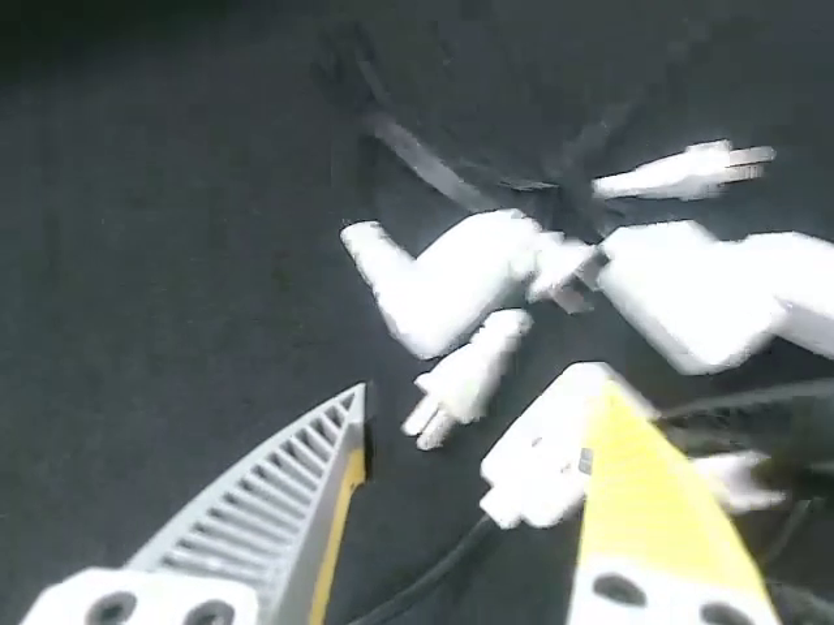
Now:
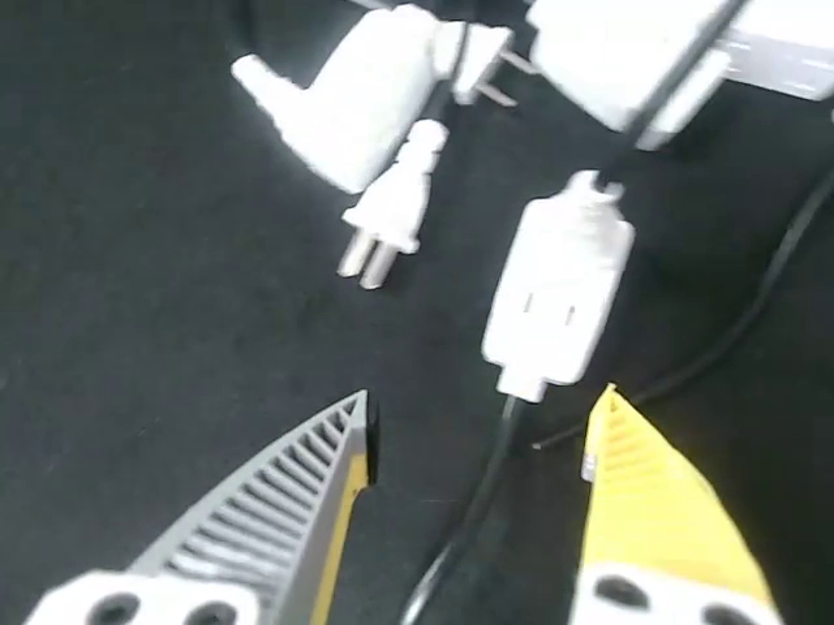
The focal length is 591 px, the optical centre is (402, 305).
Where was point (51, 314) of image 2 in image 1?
[123, 407]
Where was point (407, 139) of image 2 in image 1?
[482, 325]
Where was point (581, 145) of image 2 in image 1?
[635, 362]
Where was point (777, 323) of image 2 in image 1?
[802, 569]
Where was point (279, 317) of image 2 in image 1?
hidden
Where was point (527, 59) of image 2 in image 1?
[594, 281]
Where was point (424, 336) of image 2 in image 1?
[464, 507]
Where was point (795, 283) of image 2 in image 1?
[821, 533]
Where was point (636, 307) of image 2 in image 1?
hidden
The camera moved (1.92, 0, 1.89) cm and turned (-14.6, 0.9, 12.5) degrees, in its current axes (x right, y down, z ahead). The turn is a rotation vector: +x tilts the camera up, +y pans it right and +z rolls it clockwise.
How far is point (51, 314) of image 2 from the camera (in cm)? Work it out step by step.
Same point in image 1: (123, 407)
Lens distortion: small
Corrected for the turn = (123, 407) rotated by (14.6, -0.9, -12.5) degrees = (130, 315)
Disparity in x = 130 - 51 = 79 px
Pixels from centre = 130 - 402 = -272 px
Depth = (focal length * move right - pixels from centre * move ahead) / disparity = (591 * 1.92 - (-272) * 1.89) / 79 = (1134.72 - (-514.08)) / 79 = 1648.8 / 79 = 20.9 cm
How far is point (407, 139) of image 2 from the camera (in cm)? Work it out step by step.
Same point in image 1: (482, 325)
Lens distortion: small
Corrected for the turn = (482, 325) rotated by (14.6, -0.9, -12.5) degrees = (460, 156)
Disparity in x = 460 - 407 = 53 px
Pixels from centre = 460 - 402 = 58 px
Depth = (focal length * move right - pixels from centre * move ahead) / disparity = (591 * 1.92 - 58 * 1.89) / 53 = (1134.72 - 109.62) / 53 = 1025.1 / 53 = 19.3 cm
